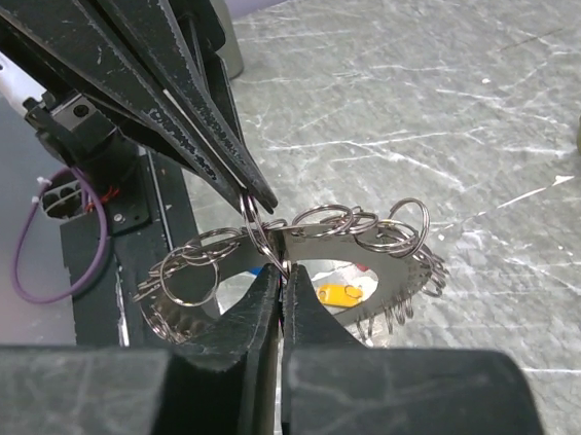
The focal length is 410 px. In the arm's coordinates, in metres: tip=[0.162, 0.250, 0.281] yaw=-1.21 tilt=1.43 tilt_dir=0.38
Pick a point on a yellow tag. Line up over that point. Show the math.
Yellow tag: pixel (342, 296)
Going straight down, the gripper lands at: (331, 393)
Offset right in the image ~ 0.016 m
Offset up in the image ~ 0.093 m
Image right, in the arm's axes = (cos(yaw), sin(yaw)) = (cos(-1.21), sin(-1.21)) = (0.353, -0.936)
Image up, in the arm's axes = (-sin(yaw), cos(yaw)) = (0.936, 0.353)
Move = offset right * image right + offset up * image up = 0.016 * (0.353, -0.936) + 0.093 * (0.936, 0.353) = (0.093, 0.018) m
Target = tip + move = (0.162, 0.250) + (0.093, 0.018) = (0.255, 0.268) m
Distance to move = sqrt(0.093**2 + 0.018**2) = 0.095 m
Lined up before moving (within 0.02 m)? 0.095 >= 0.02, so no
